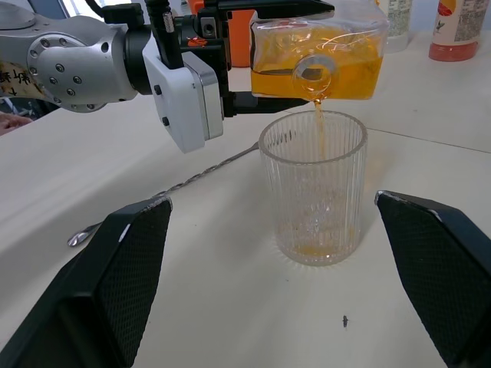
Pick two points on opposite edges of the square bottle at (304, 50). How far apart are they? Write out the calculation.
Physical span ≈ 8.1 cm
Opposite edges: (251, 50), (383, 50)
Span in pixels = 383 - 251 = 132 px
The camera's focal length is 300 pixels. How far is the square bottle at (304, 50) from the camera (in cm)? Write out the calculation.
Depth = focal length * physical span / span in pixels = 300 * 8.1 / 132 = 18.4 cm
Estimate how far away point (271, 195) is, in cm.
20.5
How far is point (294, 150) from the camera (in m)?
0.22
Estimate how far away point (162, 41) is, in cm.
14.8
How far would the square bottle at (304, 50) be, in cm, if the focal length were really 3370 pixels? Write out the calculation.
Depth = focal length * physical span / span in pixels = 3370 * 8.1 / 132 = 206.8 cm
